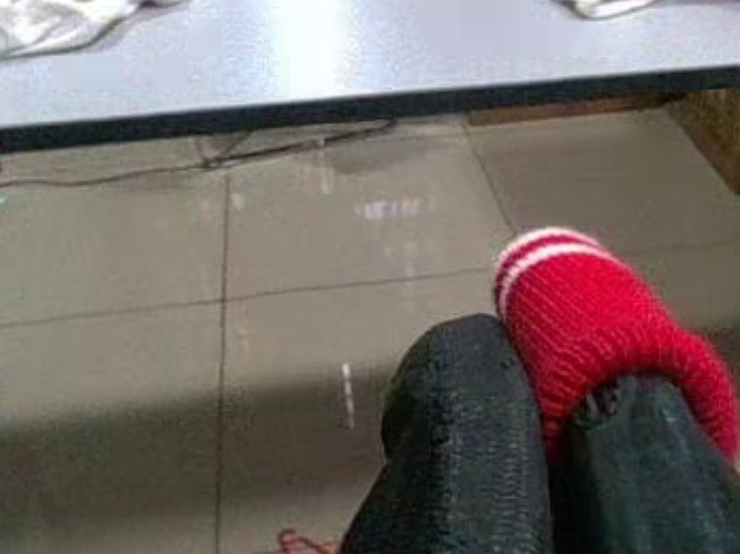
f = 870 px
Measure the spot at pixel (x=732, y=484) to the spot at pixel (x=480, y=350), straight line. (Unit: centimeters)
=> Straight line: 2.5 cm.
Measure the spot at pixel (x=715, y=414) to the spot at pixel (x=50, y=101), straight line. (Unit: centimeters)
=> Straight line: 47.5 cm.
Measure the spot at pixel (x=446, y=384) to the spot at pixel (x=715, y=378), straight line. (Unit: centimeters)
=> Straight line: 2.5 cm.
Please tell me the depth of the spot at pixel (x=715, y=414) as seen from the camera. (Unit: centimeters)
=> I'd estimate 7.5 cm.
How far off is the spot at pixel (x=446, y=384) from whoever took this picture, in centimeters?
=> The camera is 7.5 cm from the spot at pixel (x=446, y=384).
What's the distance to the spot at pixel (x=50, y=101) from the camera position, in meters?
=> 0.492 m or so.
